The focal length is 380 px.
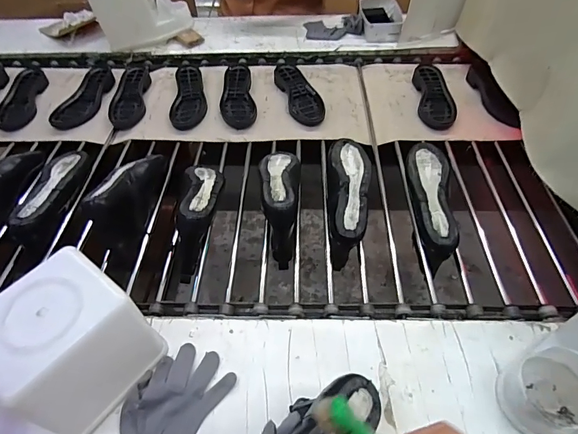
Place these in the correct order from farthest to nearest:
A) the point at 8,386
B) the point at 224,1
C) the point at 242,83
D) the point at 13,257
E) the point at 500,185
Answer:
1. the point at 224,1
2. the point at 242,83
3. the point at 500,185
4. the point at 13,257
5. the point at 8,386

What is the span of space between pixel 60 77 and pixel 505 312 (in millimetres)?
1271

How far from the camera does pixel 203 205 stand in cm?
66.8

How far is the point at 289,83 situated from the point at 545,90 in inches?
22.99

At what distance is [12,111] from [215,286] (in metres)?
0.734

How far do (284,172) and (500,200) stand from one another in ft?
1.467

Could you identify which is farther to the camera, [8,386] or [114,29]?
[114,29]

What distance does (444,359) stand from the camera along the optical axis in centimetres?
54.6

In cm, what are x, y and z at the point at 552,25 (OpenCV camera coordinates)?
(52.3, -38.0, 76.2)

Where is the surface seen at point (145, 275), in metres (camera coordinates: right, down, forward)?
(-0.251, 0.101, 0.663)

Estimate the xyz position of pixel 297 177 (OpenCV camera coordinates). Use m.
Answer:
(0.017, -0.078, 0.756)

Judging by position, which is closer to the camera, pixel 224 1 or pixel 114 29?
pixel 114 29

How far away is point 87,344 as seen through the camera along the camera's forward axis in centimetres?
40.9

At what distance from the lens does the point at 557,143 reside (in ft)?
2.398

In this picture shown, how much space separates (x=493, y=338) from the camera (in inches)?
22.23

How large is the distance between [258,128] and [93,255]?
1.551 feet

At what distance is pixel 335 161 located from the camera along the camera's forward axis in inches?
29.73

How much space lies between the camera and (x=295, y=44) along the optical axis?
116.6 cm

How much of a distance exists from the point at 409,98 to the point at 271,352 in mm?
745

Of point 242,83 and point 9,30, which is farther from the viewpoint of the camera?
point 9,30

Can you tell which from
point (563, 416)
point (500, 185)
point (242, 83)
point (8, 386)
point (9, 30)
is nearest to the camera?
point (8, 386)

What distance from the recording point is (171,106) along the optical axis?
988 mm

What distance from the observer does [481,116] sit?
0.954 meters
